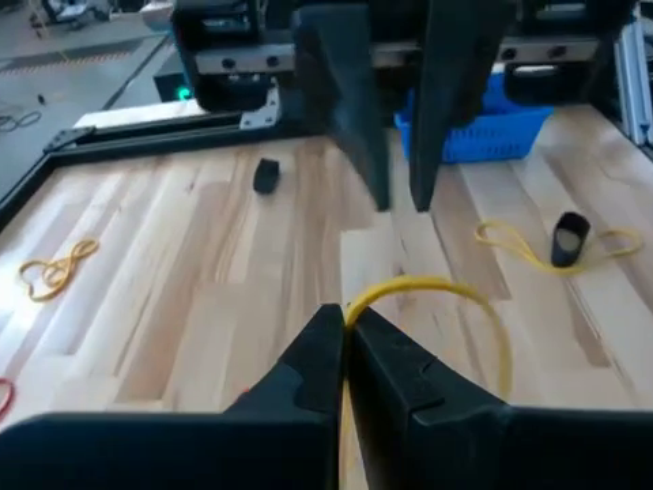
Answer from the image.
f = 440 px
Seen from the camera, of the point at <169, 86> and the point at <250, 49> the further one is the point at <169, 86>.
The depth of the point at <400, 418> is 2.5 inches.
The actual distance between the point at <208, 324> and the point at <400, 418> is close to 12.6 inches.
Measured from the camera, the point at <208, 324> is 14.2 inches away.
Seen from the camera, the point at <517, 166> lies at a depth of 18.6 inches.
